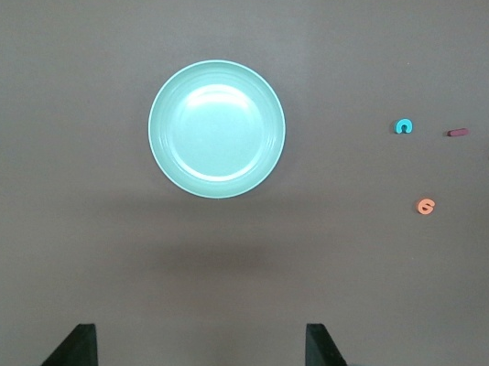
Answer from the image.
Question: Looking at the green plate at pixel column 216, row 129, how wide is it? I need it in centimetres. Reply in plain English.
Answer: The green plate at pixel column 216, row 129 has a width of 19.7 cm.

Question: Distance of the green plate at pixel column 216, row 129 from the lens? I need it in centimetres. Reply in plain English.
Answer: Measured from the camera, the green plate at pixel column 216, row 129 is 53.2 cm away.

